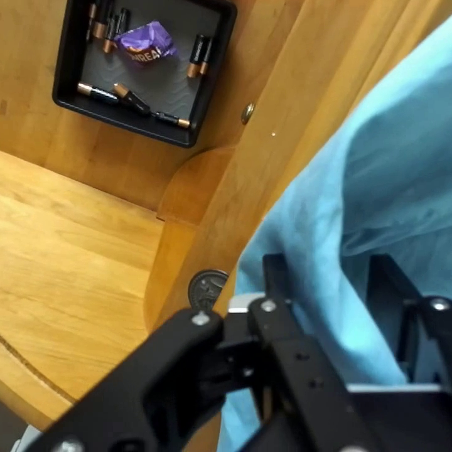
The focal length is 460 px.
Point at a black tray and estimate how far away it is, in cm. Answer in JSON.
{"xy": [125, 123], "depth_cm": 56.2}
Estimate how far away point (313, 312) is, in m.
0.14
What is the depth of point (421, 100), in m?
0.15
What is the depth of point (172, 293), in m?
0.28
